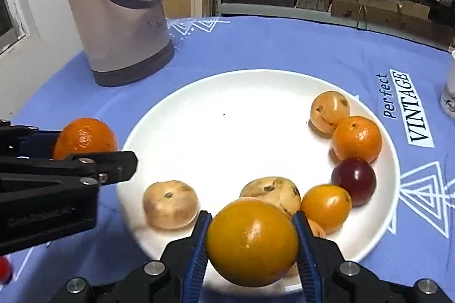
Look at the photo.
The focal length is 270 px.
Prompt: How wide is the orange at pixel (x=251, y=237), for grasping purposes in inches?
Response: approximately 1.4 inches

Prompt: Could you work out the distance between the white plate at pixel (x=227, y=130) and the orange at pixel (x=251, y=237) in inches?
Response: approximately 8.3 inches

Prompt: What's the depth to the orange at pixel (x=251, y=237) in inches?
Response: approximately 3.6 inches

